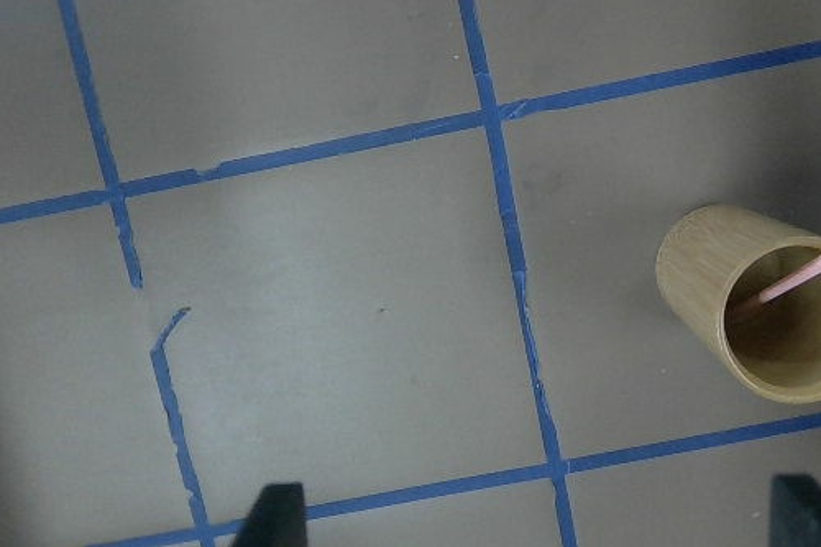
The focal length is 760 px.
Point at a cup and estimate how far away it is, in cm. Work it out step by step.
Pixel: (807, 347)
Opposite edges: (739, 380), (796, 226)
Size in pixels = √((796 - 739)² + (380 - 226)²) = 164 px
Physical size ≈ 8.0 cm
Distance = focal length × physical size / size in pixels = 760 × 8.0 / 164 = 37.1 cm
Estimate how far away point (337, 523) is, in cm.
51.9
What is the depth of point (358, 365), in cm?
50.2
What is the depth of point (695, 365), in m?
0.499
